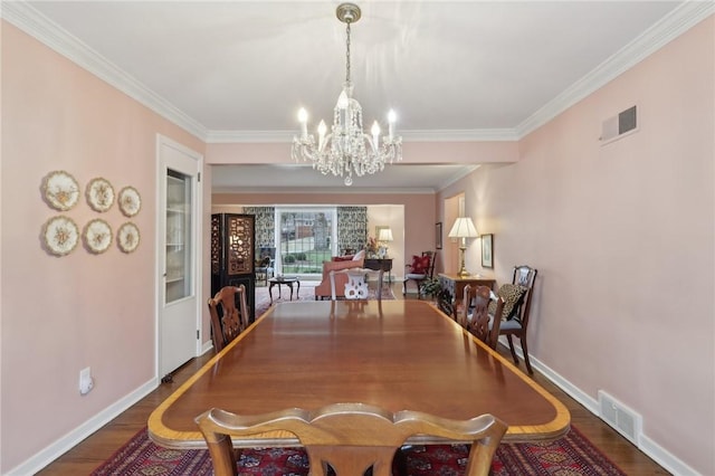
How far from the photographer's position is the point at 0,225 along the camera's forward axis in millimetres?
1793

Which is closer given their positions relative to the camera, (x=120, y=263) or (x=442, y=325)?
(x=442, y=325)

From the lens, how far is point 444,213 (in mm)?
7676

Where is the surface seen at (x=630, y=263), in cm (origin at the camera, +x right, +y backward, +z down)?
(175, -230, 16)

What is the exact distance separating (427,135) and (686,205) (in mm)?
2518

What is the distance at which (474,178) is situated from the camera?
5527 mm

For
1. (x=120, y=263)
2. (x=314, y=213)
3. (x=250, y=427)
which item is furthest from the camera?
(x=314, y=213)

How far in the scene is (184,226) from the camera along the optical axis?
379cm

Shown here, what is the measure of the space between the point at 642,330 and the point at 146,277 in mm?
3617

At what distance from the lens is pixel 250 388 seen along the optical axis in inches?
49.6

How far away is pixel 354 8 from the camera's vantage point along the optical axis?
180 centimetres

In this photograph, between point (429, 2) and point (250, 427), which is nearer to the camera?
point (250, 427)

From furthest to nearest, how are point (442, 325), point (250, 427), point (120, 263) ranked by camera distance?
1. point (120, 263)
2. point (442, 325)
3. point (250, 427)

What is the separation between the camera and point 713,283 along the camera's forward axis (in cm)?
175

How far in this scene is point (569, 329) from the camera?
9.80 ft

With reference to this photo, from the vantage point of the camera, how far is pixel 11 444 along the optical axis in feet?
6.08

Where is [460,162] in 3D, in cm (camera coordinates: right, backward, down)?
(119, -413, -87)

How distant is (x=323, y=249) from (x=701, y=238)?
996 cm

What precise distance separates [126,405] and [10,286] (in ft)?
4.42

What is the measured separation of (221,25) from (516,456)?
3.00 m

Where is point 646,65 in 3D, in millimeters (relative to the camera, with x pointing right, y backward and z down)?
(1754, -2182, -1048)

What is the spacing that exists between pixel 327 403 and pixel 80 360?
206cm

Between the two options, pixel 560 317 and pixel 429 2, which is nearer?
pixel 429 2
